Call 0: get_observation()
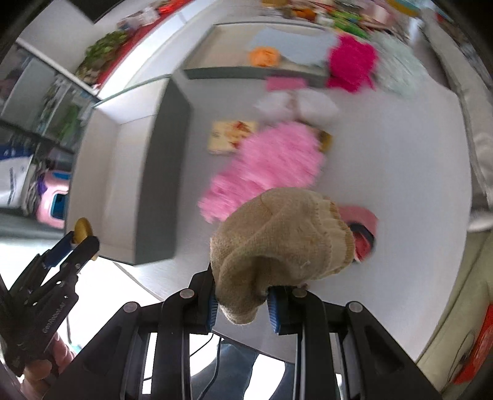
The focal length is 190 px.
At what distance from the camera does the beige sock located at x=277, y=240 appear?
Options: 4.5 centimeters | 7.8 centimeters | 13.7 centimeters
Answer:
7.8 centimeters
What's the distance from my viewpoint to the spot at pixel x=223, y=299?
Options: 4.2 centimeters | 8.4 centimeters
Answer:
8.4 centimeters
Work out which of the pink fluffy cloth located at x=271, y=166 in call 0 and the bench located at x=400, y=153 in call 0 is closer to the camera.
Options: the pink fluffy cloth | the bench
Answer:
the pink fluffy cloth
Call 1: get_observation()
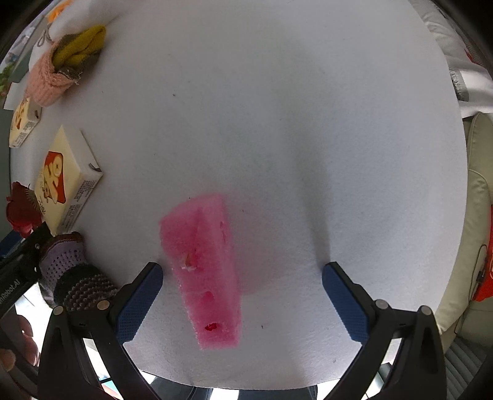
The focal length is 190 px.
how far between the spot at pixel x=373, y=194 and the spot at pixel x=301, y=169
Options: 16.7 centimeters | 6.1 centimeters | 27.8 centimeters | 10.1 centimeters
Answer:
6.1 centimeters
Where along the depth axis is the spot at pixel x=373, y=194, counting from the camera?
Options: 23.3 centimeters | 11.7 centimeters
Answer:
11.7 centimeters
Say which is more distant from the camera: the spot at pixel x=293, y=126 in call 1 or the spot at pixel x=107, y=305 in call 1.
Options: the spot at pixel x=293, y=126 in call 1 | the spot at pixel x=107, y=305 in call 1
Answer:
the spot at pixel x=293, y=126 in call 1
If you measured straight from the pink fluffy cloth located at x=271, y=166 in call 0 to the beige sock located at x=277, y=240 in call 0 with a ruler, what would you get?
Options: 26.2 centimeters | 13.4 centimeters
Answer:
13.4 centimeters
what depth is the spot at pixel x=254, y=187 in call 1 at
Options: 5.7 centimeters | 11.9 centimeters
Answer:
11.9 centimeters
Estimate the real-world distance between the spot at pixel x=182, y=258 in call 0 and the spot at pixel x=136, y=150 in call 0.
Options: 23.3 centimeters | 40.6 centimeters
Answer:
23.3 centimeters
